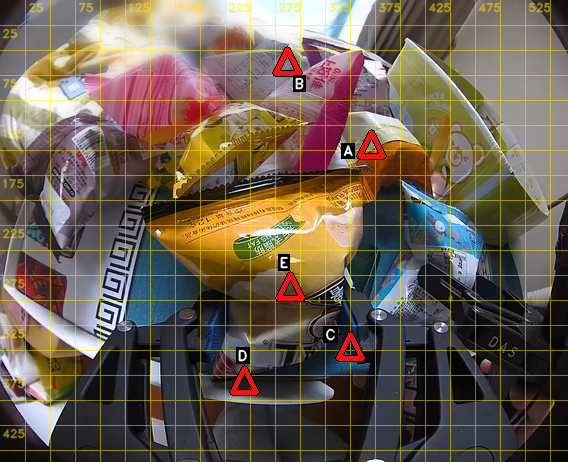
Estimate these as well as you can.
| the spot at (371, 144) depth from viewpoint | 0.161 m |
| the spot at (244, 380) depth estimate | 0.104 m |
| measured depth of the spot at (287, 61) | 0.172 m |
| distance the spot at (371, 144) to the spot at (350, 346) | 0.148 m |
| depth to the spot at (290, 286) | 0.075 m |
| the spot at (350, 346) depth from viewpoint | 0.073 m |
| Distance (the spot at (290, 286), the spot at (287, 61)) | 0.200 m |
